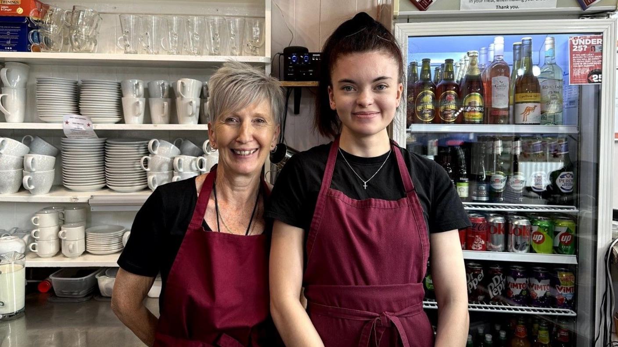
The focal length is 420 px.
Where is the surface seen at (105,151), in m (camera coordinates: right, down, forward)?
(-1.04, -0.11, 2.16)

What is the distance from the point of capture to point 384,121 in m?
1.05

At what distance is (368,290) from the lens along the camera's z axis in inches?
41.2

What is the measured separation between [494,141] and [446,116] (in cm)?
28

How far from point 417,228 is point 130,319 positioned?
85cm

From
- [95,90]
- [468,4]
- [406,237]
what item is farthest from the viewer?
[95,90]

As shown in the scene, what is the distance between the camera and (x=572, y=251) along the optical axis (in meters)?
1.94

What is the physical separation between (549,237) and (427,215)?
1198 mm

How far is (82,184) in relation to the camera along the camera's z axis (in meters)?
2.11

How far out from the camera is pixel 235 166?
113cm

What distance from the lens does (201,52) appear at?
83.3 inches

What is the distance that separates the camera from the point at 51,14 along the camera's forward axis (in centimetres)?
204

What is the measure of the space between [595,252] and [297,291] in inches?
54.6

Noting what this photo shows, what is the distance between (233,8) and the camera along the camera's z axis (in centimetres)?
229

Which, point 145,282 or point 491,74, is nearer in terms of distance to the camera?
point 145,282

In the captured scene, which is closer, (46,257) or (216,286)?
(216,286)

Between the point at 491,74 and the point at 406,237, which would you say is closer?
the point at 406,237

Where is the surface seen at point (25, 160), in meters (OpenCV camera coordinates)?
(-1.34, -0.06, 2.00)

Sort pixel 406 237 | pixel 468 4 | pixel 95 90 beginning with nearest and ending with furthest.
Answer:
pixel 406 237, pixel 468 4, pixel 95 90

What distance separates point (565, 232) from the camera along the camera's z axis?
6.37ft

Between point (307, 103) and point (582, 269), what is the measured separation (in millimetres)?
1604

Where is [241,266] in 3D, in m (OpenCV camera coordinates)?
(-0.18, 0.25, 1.13)

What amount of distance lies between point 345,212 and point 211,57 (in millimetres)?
1281
